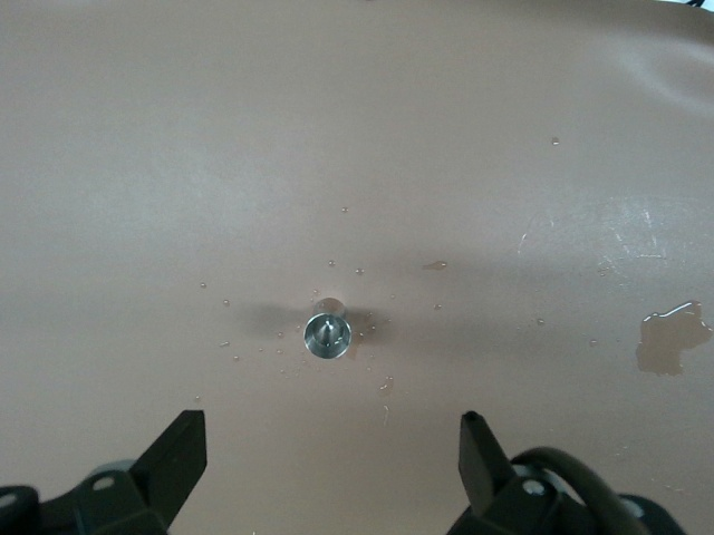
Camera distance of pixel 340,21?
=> 52.2 centimetres
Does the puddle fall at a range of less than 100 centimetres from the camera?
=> yes
